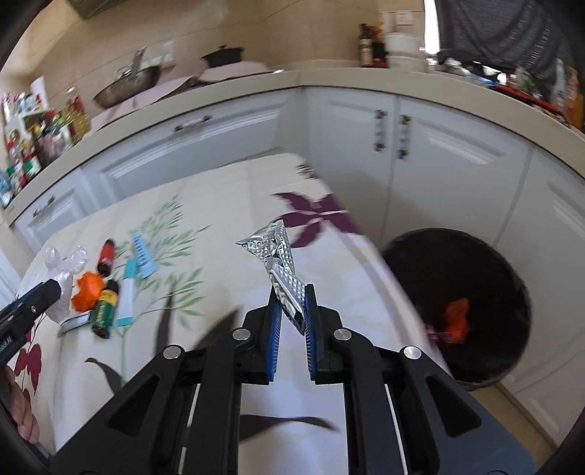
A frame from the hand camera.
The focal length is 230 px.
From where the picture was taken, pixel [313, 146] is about 83.5 cm away.
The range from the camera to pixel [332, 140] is 71.9 cm.
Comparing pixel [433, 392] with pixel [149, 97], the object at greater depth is pixel [149, 97].
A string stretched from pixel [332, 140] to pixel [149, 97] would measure 63.6 cm.
